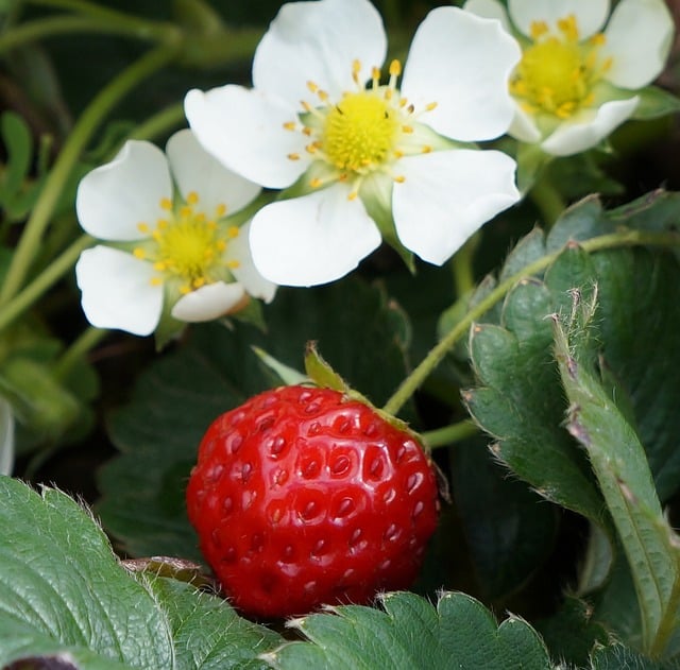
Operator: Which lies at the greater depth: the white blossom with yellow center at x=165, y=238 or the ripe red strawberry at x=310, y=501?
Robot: The white blossom with yellow center
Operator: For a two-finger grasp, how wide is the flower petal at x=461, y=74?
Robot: 1.2 centimeters
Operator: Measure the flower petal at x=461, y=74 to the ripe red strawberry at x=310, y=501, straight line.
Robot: 4.8 centimeters
